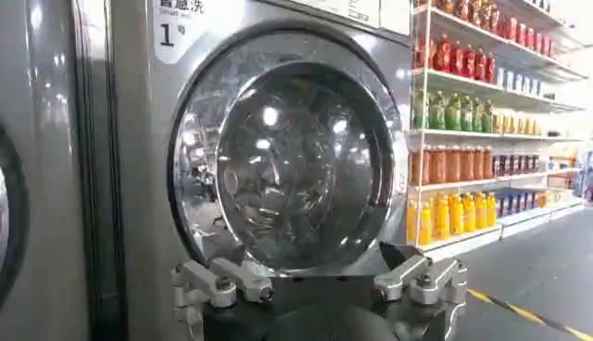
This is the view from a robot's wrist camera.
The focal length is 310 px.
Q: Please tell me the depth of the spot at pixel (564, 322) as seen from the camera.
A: 1173 mm
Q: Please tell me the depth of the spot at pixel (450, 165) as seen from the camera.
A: 1989 mm
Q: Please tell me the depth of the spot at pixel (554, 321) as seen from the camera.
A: 1181 mm
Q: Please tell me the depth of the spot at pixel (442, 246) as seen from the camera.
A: 1959 mm
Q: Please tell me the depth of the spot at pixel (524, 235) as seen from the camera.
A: 2426 mm
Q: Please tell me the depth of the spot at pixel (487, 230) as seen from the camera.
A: 2265 mm
